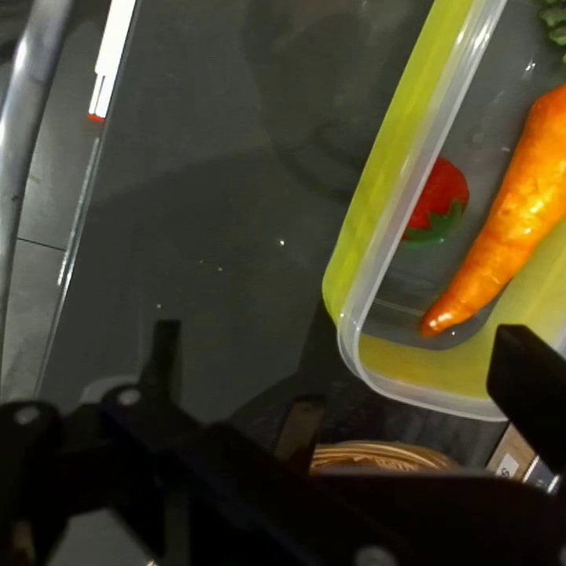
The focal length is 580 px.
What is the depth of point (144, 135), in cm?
26.7
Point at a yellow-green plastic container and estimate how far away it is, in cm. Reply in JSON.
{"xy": [450, 103], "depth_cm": 21.5}
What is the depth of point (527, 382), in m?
0.142
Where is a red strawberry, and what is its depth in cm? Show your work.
Location: (443, 197)
Edge pixels: (424, 242), (457, 168)
Span in pixels = sqrt((457 - 424)^2 + (242 - 168)^2) = 81 px
Physical span: about 3.5 cm
Depth = focal length * physical span / span in pixels = 580 * 3.5 / 81 = 25.1 cm
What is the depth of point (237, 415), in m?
0.332
